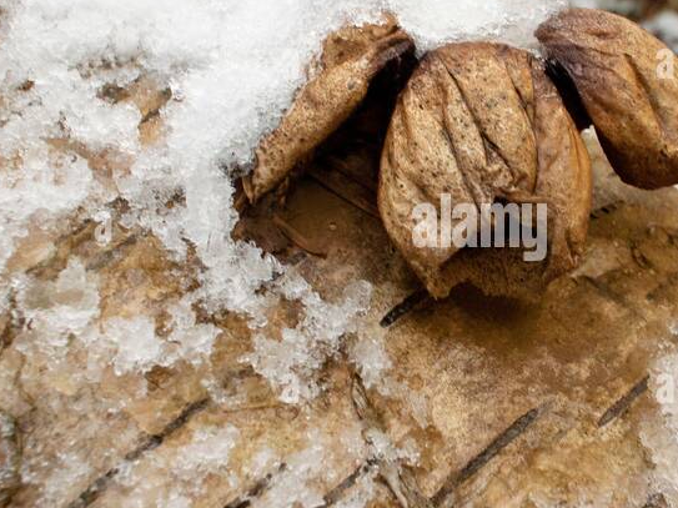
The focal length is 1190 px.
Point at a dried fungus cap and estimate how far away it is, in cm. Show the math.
Pixel: (483, 165)
Opposite edges: (461, 41), (506, 292)
Apparent size = sqrt((506 - 461)**2 + (292 - 41)**2) = 255 px
Actual size ~ 4.2 cm
Distance from the camera = focal length * actual size / apparent size = 1190 * 4.2 / 255 = 19.6 cm
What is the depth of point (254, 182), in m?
0.205
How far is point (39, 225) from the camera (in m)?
0.202
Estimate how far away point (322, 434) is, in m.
0.194
